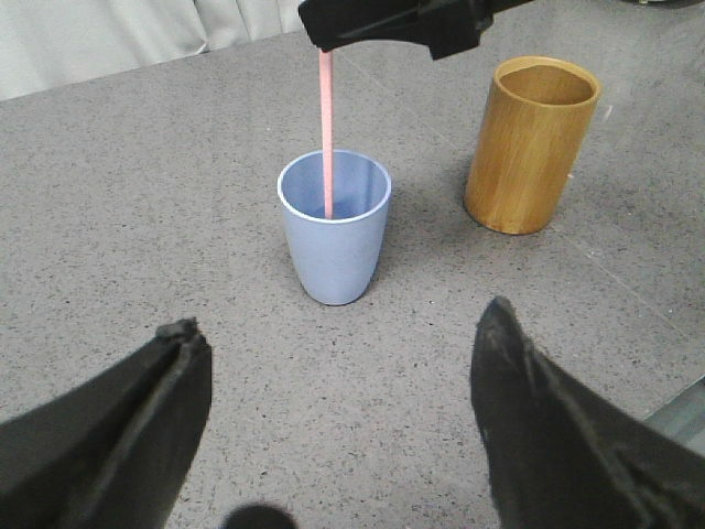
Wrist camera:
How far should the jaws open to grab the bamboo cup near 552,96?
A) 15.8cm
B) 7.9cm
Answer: B) 7.9cm
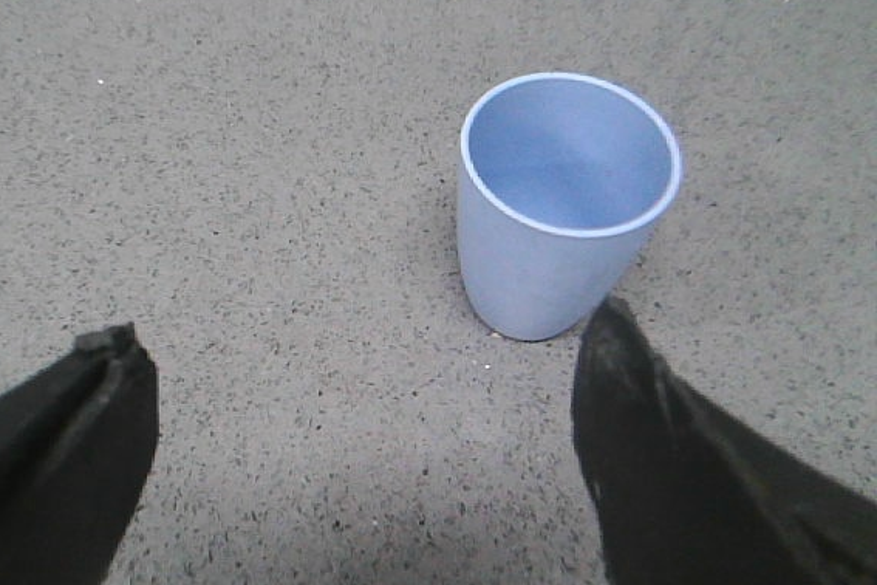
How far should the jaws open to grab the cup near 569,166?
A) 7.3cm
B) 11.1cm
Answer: A) 7.3cm
